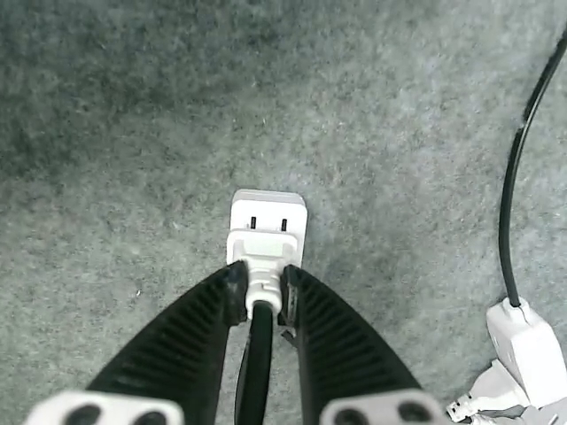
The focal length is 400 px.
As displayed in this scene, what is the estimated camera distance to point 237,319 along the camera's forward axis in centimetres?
11.9

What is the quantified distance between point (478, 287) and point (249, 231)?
0.13 meters

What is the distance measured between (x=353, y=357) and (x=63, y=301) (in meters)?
0.14

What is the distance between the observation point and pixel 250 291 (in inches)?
4.81

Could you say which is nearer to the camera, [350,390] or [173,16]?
[350,390]

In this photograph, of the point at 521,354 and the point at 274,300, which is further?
the point at 521,354

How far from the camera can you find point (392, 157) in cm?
17.2

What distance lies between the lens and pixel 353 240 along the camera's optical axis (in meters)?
0.18

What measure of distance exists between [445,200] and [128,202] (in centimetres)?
13.7

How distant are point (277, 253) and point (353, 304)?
71 millimetres

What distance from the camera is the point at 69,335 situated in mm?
181

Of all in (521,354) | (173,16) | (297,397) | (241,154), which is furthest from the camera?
(297,397)

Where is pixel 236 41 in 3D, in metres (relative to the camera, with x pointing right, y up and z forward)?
(-0.020, 0.064, 0.148)

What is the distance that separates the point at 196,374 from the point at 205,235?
9.2 cm

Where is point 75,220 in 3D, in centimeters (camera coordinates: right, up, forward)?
(-8.8, -0.3, 16.4)

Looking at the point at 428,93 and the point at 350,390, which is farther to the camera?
the point at 428,93

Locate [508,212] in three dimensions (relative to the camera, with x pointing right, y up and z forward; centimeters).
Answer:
(9.8, 0.0, 18.1)

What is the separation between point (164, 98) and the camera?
0.499 ft

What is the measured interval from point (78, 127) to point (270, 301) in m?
0.10

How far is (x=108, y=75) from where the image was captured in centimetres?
14.7

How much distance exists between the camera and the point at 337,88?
159mm

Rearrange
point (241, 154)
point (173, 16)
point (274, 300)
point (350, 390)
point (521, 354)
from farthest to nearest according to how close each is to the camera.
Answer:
point (521, 354) → point (241, 154) → point (173, 16) → point (274, 300) → point (350, 390)

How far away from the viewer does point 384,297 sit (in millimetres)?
196
